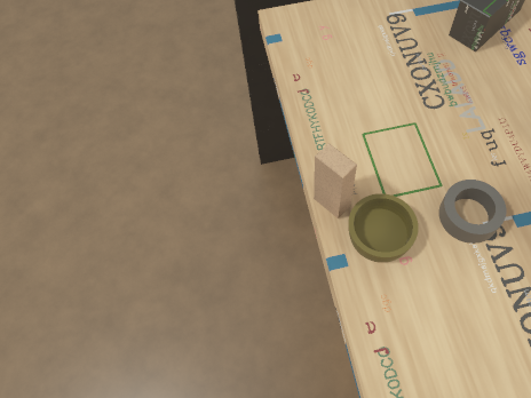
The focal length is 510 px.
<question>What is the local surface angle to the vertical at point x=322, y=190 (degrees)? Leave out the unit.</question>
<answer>0</answer>
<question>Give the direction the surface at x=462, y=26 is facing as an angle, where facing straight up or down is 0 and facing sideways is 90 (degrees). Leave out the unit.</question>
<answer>90</answer>
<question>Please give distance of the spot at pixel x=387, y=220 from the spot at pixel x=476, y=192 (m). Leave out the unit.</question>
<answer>0.076</answer>
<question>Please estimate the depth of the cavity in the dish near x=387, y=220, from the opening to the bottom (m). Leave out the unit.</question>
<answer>0.016</answer>
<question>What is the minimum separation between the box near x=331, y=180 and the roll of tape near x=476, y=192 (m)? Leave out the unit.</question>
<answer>0.074</answer>
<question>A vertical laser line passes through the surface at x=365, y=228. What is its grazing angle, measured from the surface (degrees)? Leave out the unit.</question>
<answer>90</answer>
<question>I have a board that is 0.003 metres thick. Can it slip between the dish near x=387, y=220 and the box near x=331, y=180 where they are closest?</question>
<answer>yes</answer>
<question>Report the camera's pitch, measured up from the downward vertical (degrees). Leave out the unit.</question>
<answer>27</answer>
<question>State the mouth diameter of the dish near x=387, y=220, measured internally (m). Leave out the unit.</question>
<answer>0.046</answer>
